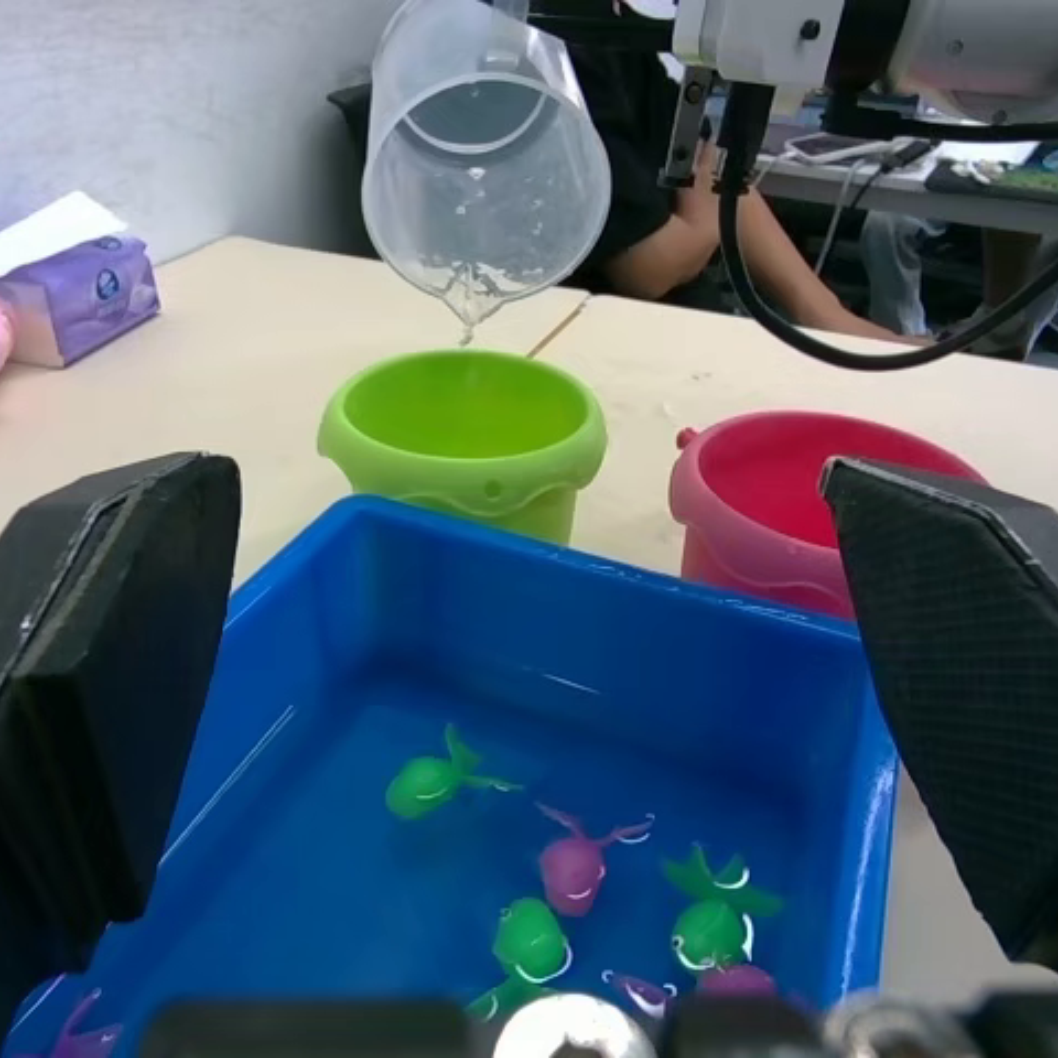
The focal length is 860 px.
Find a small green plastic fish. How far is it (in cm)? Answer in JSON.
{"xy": [534, 948], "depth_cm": 22.4}
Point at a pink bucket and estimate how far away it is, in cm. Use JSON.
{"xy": [735, 527], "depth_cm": 27.8}
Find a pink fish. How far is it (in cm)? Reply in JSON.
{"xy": [571, 860], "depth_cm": 24.5}
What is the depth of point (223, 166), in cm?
84.3
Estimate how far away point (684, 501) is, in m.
0.30
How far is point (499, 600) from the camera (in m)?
0.29
